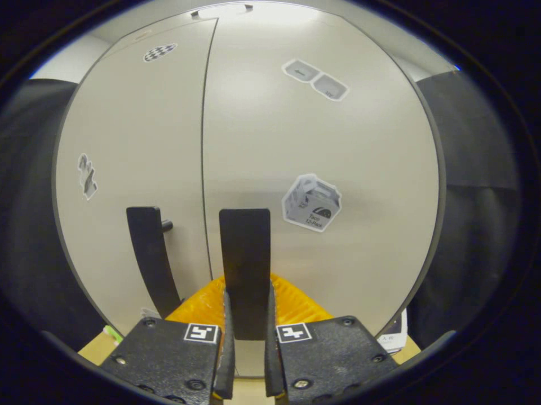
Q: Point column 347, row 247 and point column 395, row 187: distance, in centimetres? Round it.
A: 8
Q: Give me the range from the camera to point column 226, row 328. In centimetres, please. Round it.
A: 7
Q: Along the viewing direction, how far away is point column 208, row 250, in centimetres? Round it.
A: 14
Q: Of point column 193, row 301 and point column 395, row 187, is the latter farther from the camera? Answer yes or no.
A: Yes
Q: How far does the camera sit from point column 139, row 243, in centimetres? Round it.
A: 10
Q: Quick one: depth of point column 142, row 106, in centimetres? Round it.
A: 12
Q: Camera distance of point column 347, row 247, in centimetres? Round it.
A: 15
